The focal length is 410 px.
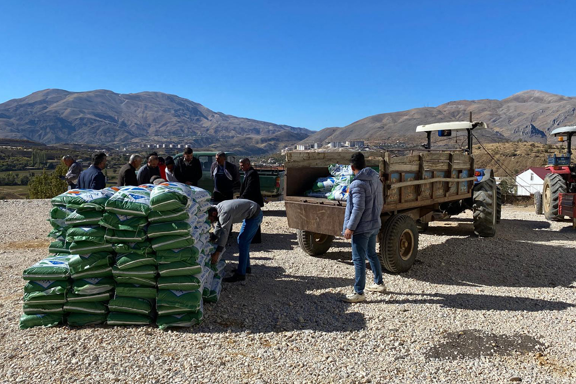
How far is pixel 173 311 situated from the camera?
159 inches

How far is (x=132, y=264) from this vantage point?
4038 mm

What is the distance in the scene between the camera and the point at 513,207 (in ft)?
50.2

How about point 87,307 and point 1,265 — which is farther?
point 1,265

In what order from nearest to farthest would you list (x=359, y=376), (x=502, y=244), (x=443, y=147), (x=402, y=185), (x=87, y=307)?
(x=359, y=376)
(x=87, y=307)
(x=402, y=185)
(x=502, y=244)
(x=443, y=147)

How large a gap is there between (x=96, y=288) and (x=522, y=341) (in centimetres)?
418

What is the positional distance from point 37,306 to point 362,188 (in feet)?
11.9

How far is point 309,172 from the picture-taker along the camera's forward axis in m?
6.81

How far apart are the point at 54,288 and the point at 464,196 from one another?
715cm

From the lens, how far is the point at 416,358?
3507 millimetres

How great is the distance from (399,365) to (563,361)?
4.69ft

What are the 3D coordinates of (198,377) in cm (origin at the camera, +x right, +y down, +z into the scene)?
(-70, 146, 322)

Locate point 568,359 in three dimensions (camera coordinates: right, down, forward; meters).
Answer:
(2.42, 1.45, 3.48)

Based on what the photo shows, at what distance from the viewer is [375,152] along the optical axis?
6.63 metres

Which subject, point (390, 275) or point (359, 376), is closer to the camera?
point (359, 376)

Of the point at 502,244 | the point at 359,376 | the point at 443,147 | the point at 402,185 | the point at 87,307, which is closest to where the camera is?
the point at 359,376

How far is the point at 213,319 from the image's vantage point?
435 centimetres

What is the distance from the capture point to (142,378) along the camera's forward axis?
322cm

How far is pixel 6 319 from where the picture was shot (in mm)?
4316

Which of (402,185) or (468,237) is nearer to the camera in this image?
(402,185)

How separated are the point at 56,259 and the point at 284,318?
8.17 feet

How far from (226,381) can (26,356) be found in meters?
1.81

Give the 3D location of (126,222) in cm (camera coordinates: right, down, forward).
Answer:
(-161, 30, 408)
